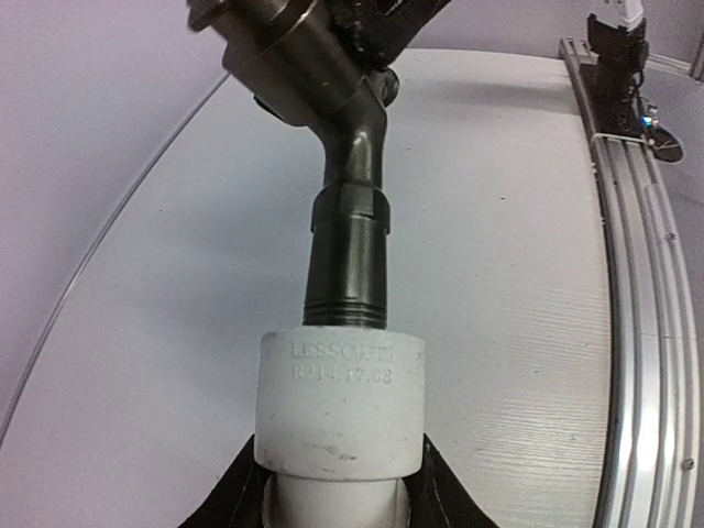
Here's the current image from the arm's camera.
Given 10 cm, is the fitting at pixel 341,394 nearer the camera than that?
Yes
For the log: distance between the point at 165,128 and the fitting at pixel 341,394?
75.8 cm
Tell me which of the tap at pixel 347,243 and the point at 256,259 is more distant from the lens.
The point at 256,259
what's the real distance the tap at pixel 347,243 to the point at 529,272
32.1 cm
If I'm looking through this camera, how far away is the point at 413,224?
40.9 cm
